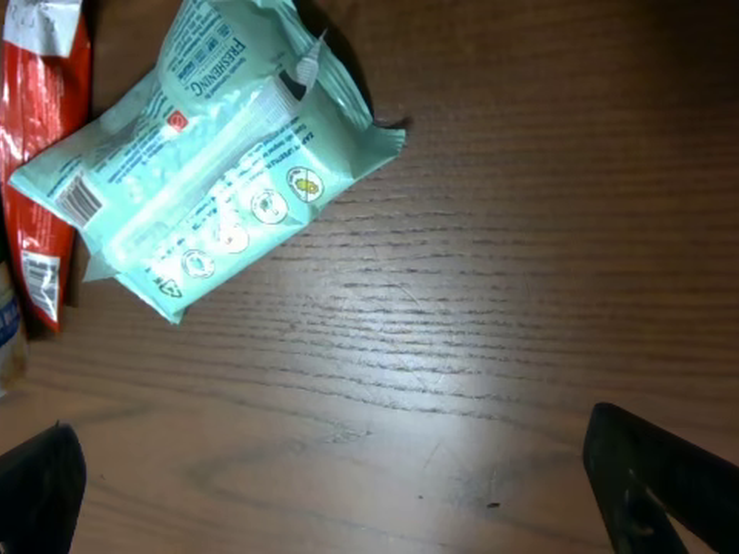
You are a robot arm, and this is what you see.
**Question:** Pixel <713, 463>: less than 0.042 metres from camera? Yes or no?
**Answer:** no

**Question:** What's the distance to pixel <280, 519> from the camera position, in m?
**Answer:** about 0.255 metres

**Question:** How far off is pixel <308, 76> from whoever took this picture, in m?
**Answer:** about 0.144 metres

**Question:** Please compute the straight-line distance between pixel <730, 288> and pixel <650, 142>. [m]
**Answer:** about 0.056 metres

